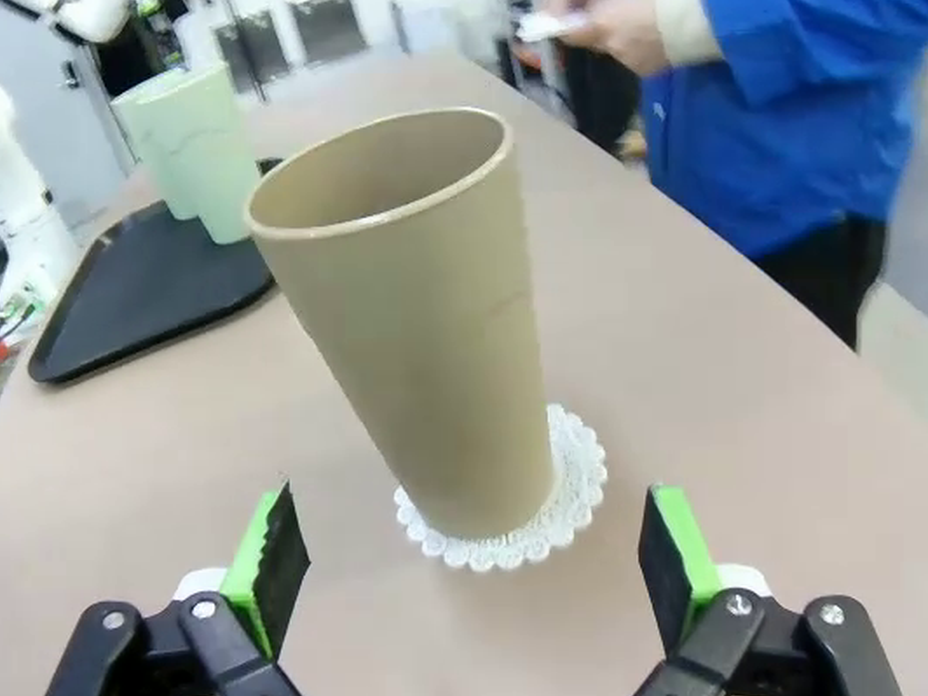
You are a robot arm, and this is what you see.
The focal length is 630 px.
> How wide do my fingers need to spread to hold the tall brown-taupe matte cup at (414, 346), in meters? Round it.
Looks like 0.07 m.
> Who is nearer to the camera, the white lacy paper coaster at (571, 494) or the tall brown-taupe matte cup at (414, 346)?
Closer: the tall brown-taupe matte cup
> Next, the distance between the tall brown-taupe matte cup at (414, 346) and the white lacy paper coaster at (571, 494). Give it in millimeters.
I get 123 mm.
